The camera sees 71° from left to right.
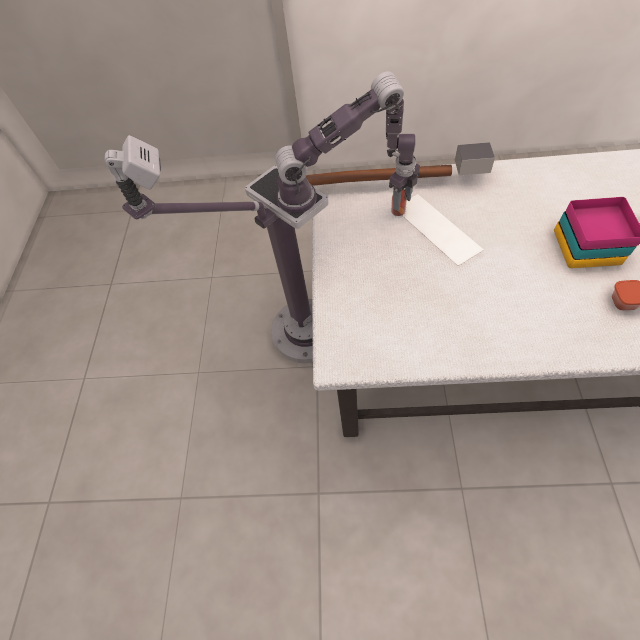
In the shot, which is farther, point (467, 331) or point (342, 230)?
point (342, 230)

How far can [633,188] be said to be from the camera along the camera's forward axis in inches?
66.59

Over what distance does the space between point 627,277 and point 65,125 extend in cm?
291.9

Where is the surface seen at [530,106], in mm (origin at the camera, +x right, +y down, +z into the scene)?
(1233, -1250, 2643)

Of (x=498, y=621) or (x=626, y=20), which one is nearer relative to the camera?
(x=498, y=621)

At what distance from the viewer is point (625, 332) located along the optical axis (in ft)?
4.545

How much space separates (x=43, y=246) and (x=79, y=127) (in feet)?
2.534

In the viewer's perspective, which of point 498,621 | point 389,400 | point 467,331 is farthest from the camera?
point 389,400

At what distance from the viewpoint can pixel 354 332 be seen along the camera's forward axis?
4.819 ft

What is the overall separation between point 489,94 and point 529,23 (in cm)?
38.1

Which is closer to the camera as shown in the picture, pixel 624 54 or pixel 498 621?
pixel 498 621

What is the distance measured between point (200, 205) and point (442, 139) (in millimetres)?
2118

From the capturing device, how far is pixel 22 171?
288.2 centimetres

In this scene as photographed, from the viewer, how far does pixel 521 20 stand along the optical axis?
224.8 centimetres

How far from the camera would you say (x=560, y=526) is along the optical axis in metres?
1.777

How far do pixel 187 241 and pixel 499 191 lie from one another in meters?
1.818

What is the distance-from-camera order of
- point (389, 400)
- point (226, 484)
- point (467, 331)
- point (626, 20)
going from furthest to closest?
point (626, 20) → point (389, 400) → point (226, 484) → point (467, 331)

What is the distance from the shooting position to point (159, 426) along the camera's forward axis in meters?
2.144

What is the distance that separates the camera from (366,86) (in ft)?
8.283

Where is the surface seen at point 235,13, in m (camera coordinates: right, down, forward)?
(-0.401, -1.455, 2.143)

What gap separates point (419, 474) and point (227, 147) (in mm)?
2158

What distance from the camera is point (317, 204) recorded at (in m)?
1.452

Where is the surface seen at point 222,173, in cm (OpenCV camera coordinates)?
(-65.2, -98.0, 302.0)
